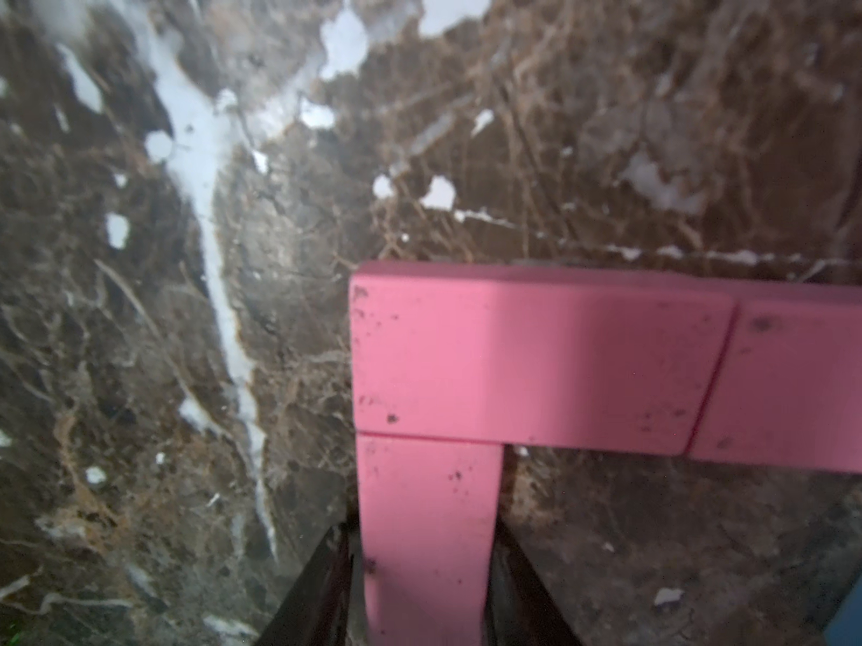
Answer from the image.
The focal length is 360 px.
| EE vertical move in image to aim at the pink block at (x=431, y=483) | Up. |
